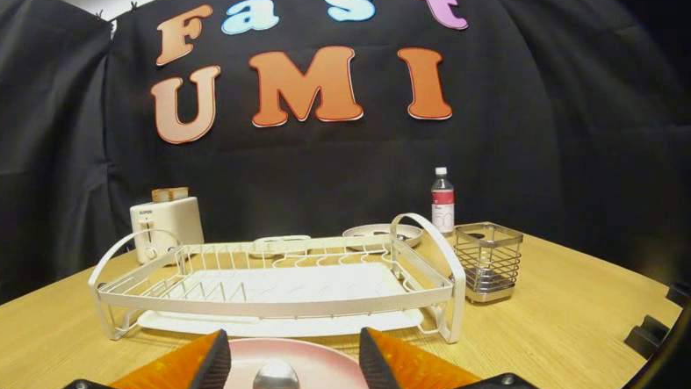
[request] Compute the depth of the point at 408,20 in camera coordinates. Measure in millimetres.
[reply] 852 millimetres.
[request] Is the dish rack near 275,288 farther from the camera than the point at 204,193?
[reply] No.
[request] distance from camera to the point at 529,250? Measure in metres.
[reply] Close to 0.513 metres.
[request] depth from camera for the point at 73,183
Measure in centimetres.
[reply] Roughly 64.9 centimetres from the viewpoint.
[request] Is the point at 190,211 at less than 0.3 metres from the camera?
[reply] No.
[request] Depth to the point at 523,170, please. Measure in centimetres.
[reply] Somewhere near 87.0 centimetres.
